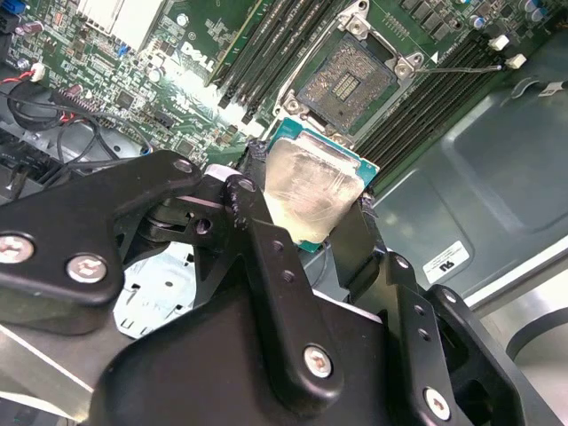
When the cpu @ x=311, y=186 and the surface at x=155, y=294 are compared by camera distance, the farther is the surface at x=155, y=294.
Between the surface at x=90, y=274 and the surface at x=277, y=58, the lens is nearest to the surface at x=90, y=274.
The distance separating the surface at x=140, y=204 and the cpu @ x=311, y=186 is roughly 7.5 cm.
